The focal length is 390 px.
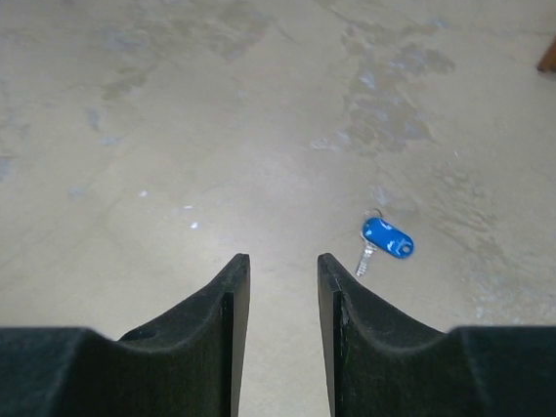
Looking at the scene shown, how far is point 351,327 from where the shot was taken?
3.08 inches

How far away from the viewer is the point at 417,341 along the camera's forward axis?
0.07m

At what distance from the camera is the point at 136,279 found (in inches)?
14.81

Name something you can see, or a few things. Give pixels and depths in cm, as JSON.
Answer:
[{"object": "blue key", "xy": [388, 239], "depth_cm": 34.0}]

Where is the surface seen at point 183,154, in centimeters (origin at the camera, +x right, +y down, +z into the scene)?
(-10.2, -5.7, 41.7)

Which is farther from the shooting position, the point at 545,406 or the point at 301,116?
the point at 301,116

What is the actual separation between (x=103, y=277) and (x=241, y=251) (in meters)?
0.14

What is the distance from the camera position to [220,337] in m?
0.08

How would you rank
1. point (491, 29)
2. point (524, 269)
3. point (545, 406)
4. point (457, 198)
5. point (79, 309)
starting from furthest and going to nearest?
point (491, 29)
point (79, 309)
point (457, 198)
point (524, 269)
point (545, 406)

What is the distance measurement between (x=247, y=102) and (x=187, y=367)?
397 mm

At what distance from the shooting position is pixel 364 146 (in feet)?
1.25

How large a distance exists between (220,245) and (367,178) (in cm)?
15.6

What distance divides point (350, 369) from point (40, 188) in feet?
1.52

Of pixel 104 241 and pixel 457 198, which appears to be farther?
pixel 104 241

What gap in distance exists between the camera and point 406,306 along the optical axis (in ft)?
1.06

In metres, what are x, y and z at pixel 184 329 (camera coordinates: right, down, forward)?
(-0.019, 0.024, 0.077)

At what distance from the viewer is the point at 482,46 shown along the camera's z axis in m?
0.40

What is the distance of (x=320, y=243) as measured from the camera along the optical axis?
13.98 inches
